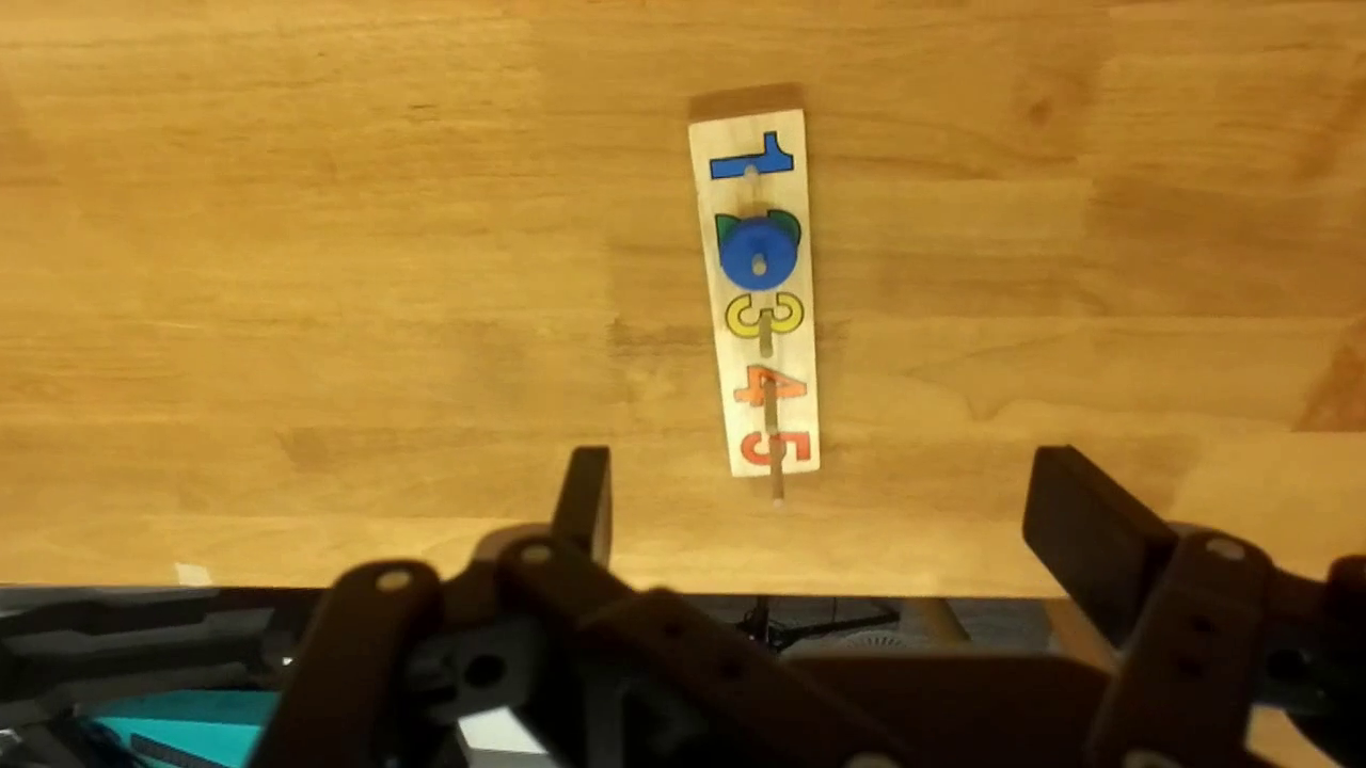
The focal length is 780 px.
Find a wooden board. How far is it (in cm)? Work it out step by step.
Position in the image: (801, 352)
Endpoints: (710, 302), (813, 296)
Size in pixels = √((813 - 710)² + (302 - 296)²) = 103 px
Actual size ≈ 5.4 cm
Distance = focal length · actual size / size in pixels = 780 · 5.4 / 103 = 40.9 cm
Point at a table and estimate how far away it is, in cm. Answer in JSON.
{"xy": [372, 321], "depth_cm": 44.0}
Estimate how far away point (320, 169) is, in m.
0.391
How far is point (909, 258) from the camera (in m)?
0.405
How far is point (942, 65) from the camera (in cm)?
35.2
